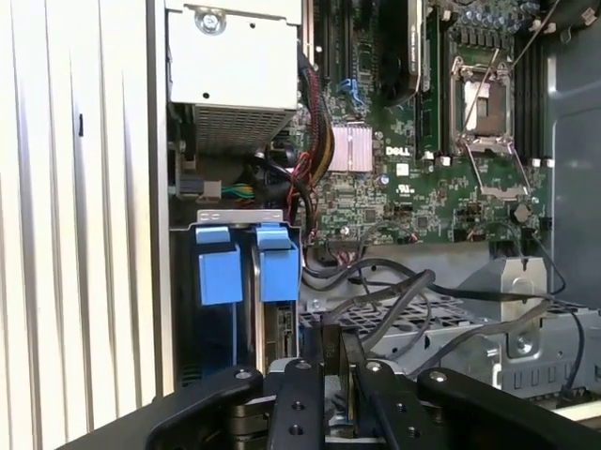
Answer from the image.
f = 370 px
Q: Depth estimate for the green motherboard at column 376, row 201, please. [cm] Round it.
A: 36 centimetres.
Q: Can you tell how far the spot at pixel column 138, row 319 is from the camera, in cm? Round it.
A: 33 centimetres.
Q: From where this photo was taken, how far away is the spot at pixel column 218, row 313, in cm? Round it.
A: 24 centimetres.
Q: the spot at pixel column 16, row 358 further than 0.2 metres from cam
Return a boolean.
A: True
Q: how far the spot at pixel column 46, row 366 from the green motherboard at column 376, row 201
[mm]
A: 323 millimetres.
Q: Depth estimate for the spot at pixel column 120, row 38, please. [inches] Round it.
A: 13 inches.
